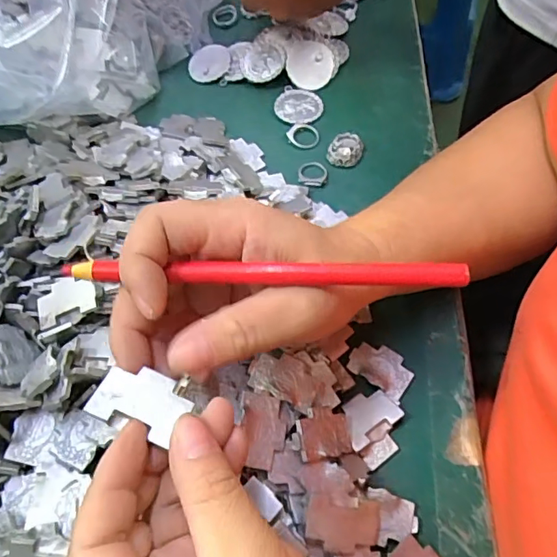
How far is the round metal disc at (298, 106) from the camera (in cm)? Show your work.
Opposite edges: (273, 106), (324, 106)
True size: about 4.0 cm
Size in pixels = 324 - 273 = 51 px
Focal length: about 510 px
Depth = focal length * true size / size in pixels = 510 * 4.0 / 51 = 40.0 cm
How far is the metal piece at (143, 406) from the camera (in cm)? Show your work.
Opposite edges: (107, 372), (192, 412)
True size: about 3.5 cm
Size in pixels = sqrt((192 - 107)^2 + (412 - 372)^2) = 94 px
Depth = focal length * true size / size in pixels = 510 * 3.5 / 94 = 19.0 cm
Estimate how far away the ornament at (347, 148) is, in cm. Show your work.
Opposite edges: (327, 150), (364, 150)
True size: about 2.7 cm
Size in pixels = 364 - 327 = 37 px
Depth = focal length * true size / size in pixels = 510 * 2.7 / 37 = 37.2 cm
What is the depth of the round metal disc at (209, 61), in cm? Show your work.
Opposite edges: (187, 64), (230, 64)
True size: about 3.6 cm
Size in pixels = 230 - 187 = 43 px
Depth = focal length * true size / size in pixels = 510 * 3.6 / 43 = 42.7 cm
